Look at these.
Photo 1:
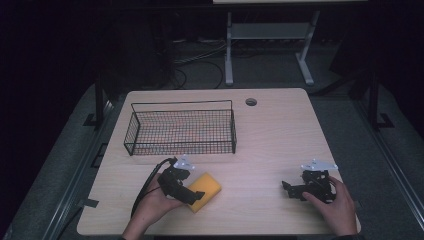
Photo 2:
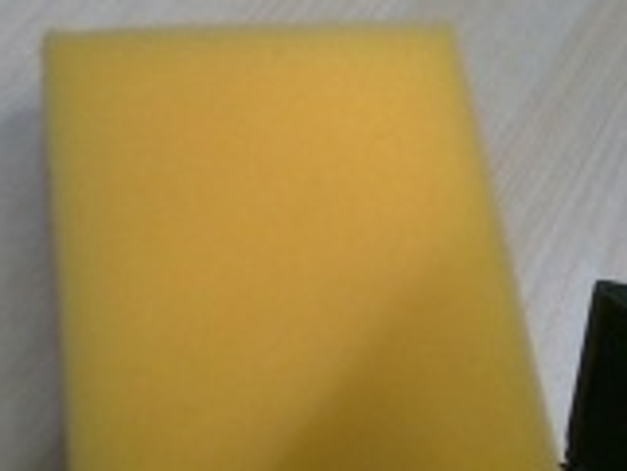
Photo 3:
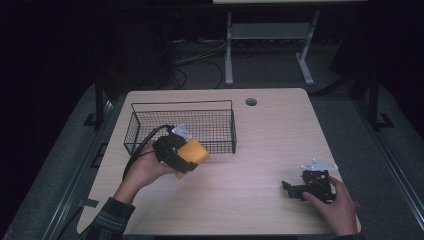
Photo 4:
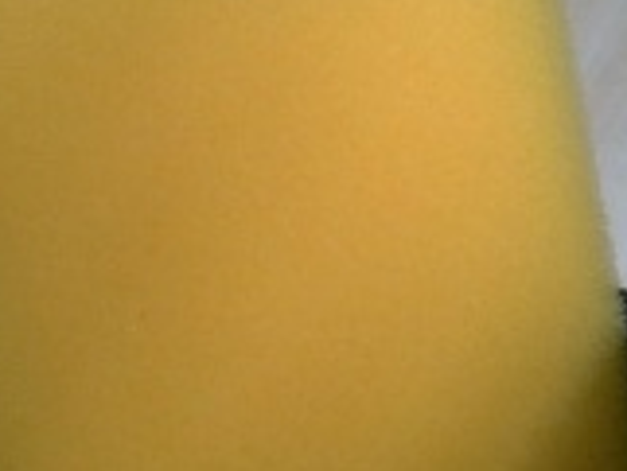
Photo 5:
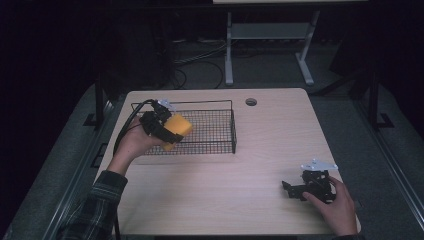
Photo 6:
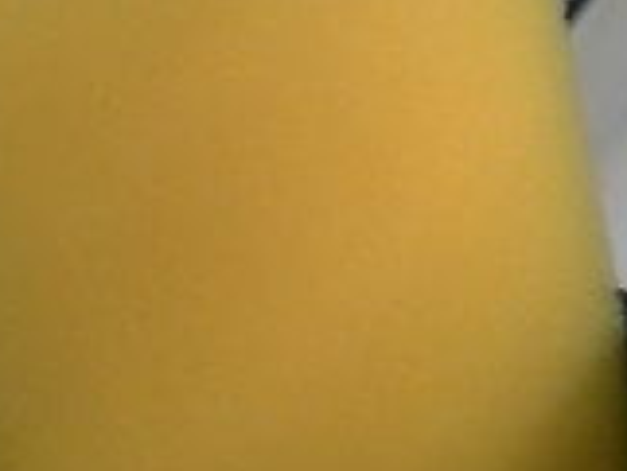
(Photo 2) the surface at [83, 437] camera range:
0.11 m
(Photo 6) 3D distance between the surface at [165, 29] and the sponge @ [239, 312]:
0.03 m
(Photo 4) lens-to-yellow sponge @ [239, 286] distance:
0.08 m
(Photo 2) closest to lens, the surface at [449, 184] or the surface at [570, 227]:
the surface at [449, 184]
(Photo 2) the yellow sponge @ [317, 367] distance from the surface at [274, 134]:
0.04 m
